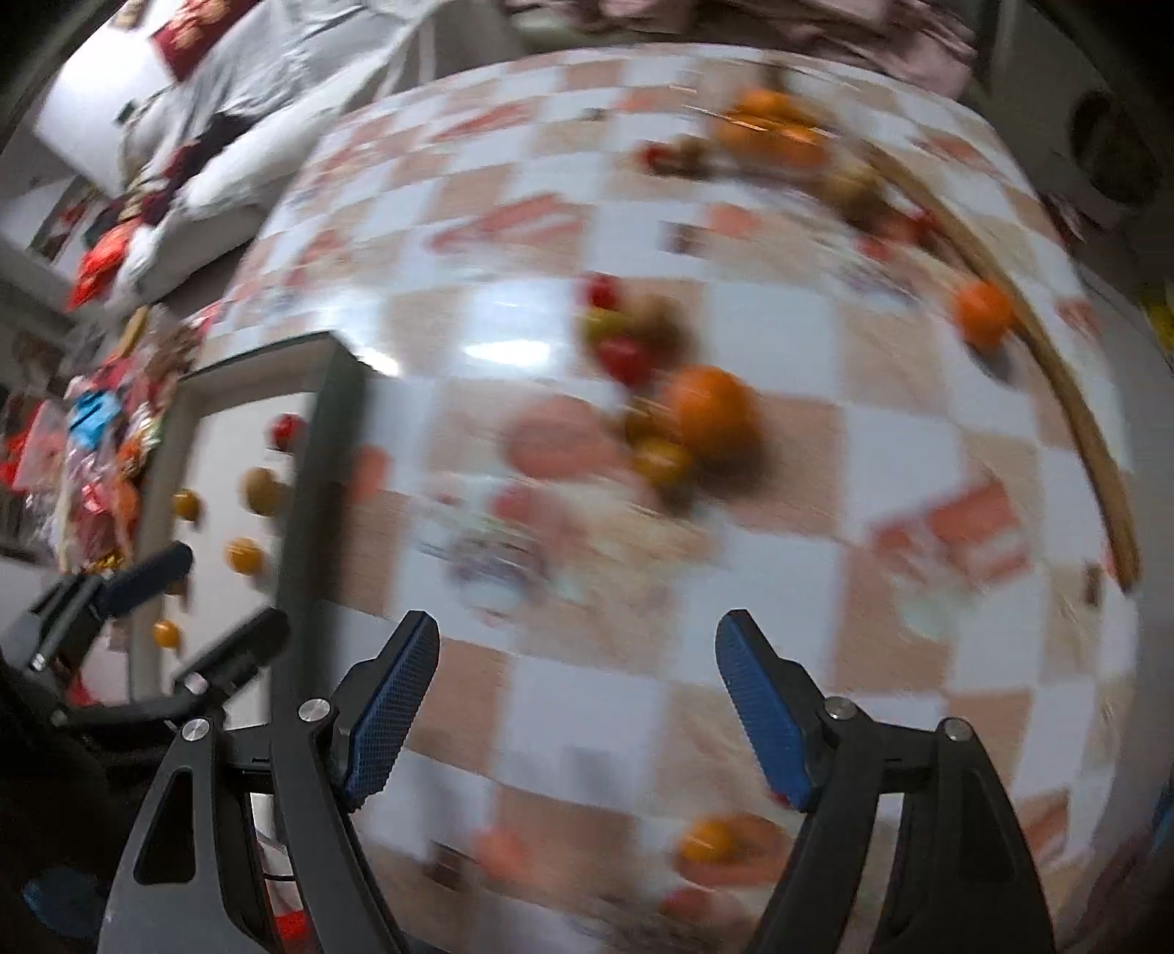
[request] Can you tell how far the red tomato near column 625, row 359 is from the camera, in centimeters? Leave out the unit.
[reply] 18.8
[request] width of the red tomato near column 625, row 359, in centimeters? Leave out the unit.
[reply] 2.6
